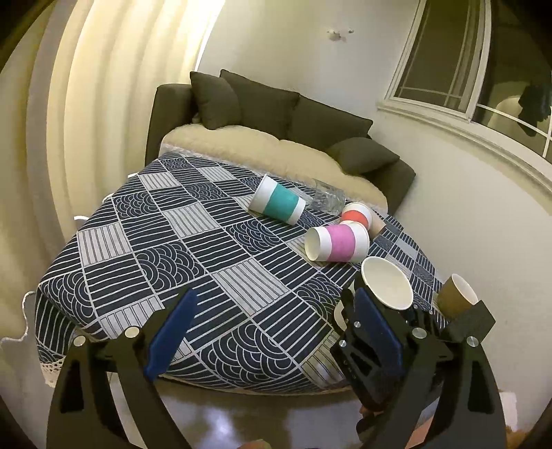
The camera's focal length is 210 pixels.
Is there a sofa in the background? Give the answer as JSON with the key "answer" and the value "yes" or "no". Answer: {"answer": "yes"}
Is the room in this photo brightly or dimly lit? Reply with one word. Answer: Brightly
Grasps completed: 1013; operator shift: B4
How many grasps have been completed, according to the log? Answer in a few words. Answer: 1013 grasps
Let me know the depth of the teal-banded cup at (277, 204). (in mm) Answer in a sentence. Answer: The teal-banded cup at (277, 204) is at a depth of 375 millimetres.
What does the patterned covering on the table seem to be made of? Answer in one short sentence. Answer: It seems to be made of fabric.
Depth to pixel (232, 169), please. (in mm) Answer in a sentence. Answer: The depth of pixel (232, 169) is 548 millimetres.
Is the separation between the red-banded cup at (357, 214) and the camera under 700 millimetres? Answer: Yes.
